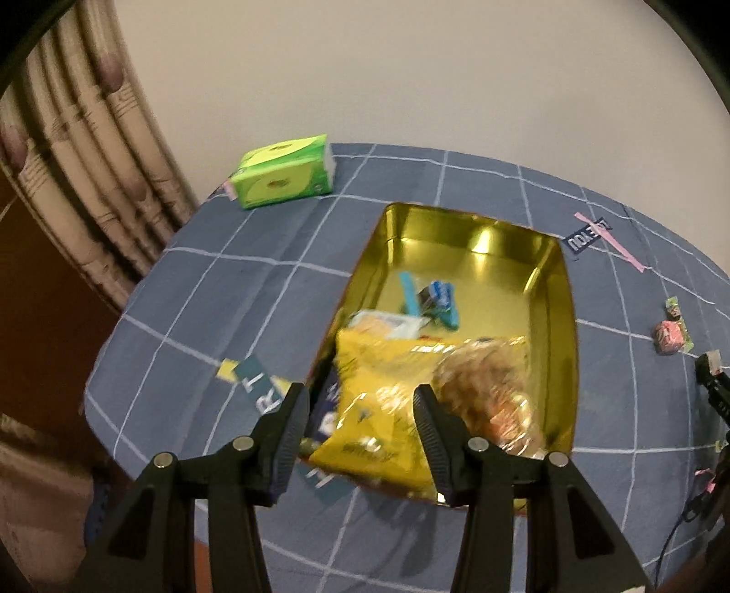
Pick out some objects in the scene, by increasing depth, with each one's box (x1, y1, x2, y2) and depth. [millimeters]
1. clear plastic food package: [432, 338, 545, 458]; 147 mm
2. yellow snack bag: [309, 329, 461, 492]; 148 mm
3. white plastic packet: [348, 309, 429, 339]; 205 mm
4. blue candy wrapper: [399, 271, 459, 330]; 219 mm
5. gold metal tray: [310, 203, 578, 453]; 249 mm
6. green tissue pack: [229, 135, 335, 209]; 318 mm

